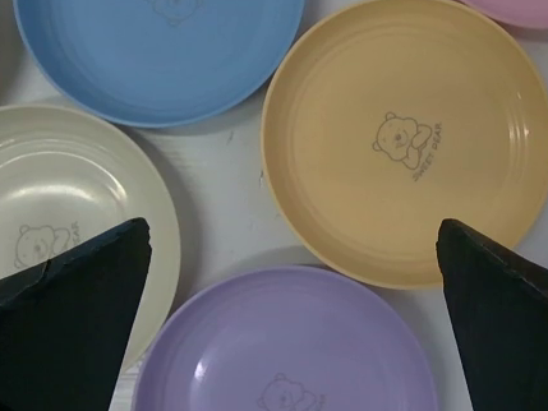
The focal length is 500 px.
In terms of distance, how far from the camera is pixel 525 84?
0.328 m

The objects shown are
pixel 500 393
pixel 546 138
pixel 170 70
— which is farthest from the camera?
pixel 170 70

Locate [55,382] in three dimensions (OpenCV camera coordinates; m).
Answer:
(-0.042, 0.034, 0.101)

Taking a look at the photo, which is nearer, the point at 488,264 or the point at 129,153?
the point at 488,264

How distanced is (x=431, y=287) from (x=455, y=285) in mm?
207

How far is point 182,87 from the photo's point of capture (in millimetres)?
357

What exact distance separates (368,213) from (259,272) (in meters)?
0.085

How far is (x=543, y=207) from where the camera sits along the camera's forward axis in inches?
12.55

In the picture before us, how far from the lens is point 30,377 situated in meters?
0.093

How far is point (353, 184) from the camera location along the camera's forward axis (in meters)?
0.349

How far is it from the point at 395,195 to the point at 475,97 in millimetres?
91

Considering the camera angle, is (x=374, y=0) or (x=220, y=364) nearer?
(x=374, y=0)

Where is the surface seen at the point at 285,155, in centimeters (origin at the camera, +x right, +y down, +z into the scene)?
(0.8, -3.5, 34.7)

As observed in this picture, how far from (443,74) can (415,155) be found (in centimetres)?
6.1

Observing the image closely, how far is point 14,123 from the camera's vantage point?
1.146ft

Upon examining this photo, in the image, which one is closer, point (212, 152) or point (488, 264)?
point (488, 264)

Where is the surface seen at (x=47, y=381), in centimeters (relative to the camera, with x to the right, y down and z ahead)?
(-4.2, 3.3, 9.9)

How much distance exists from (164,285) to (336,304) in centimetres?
11.6

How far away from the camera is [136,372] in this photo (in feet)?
1.180

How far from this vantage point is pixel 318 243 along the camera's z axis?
0.339 m

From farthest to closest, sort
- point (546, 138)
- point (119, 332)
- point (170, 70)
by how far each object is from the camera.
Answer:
1. point (170, 70)
2. point (546, 138)
3. point (119, 332)

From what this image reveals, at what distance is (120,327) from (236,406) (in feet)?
0.810

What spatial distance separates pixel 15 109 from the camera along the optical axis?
13.48 inches
